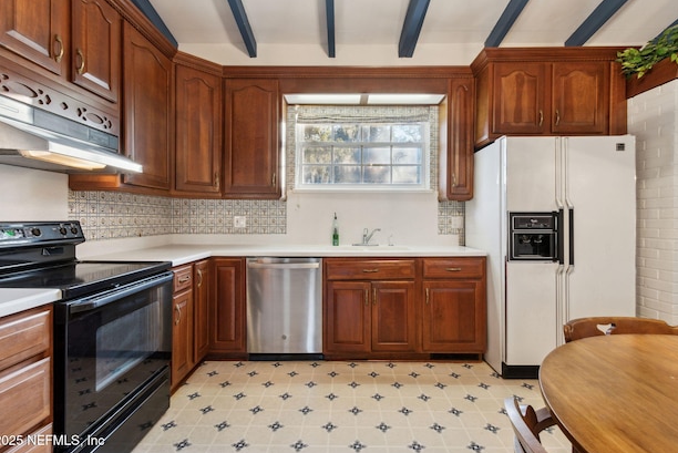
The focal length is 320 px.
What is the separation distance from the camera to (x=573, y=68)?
262 centimetres

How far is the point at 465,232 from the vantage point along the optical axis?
3.21 meters

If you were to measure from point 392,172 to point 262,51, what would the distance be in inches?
70.7

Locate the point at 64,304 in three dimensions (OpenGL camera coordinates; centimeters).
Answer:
(-105, -30, -123)

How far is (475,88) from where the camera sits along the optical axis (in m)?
2.91

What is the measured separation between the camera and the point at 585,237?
2.39 m

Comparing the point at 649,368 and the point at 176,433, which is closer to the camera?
the point at 649,368

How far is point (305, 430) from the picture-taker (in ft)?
6.04

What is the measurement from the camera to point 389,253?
8.74ft

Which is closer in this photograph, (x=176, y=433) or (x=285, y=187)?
(x=176, y=433)

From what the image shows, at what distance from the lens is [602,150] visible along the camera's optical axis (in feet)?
7.79

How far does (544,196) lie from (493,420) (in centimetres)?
157

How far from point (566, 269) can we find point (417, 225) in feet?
4.28

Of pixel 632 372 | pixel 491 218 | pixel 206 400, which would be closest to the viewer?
pixel 632 372

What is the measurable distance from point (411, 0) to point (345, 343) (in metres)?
2.88

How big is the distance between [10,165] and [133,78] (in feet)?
2.90

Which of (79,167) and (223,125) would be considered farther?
(223,125)

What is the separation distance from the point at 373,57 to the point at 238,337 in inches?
115

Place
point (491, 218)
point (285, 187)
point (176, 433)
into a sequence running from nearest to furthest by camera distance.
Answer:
point (176, 433), point (491, 218), point (285, 187)

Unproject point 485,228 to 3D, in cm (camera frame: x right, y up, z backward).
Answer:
(123, -2, -272)

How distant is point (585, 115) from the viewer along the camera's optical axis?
2.61 m

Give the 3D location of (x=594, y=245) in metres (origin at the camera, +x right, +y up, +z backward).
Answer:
(1.88, -0.14, -2.39)

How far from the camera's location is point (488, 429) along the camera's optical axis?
1.86m
